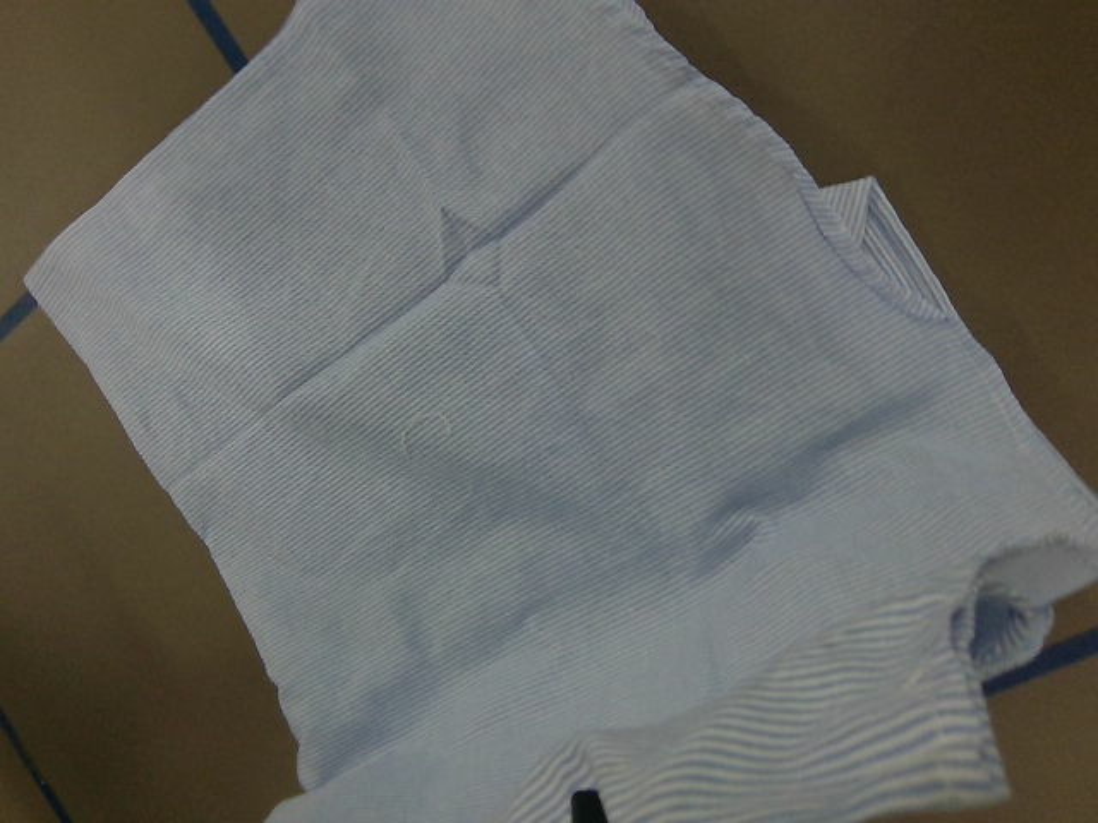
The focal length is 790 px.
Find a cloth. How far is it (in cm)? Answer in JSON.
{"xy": [596, 458], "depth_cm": 33.6}
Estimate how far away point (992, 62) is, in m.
0.28
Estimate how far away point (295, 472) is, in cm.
38.4
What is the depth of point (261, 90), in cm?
36.1
